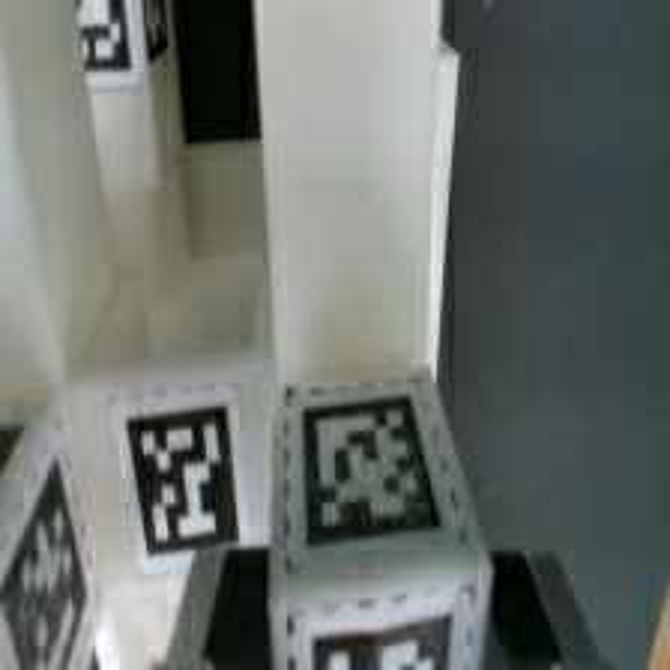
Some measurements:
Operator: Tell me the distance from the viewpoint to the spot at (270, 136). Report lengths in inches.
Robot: It's about 3.3 inches away.
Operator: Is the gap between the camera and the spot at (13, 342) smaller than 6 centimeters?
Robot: no
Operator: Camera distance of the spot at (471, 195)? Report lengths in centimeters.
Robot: It's roughly 19.7 centimeters from the lens.
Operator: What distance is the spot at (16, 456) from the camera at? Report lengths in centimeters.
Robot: Around 8.5 centimeters.
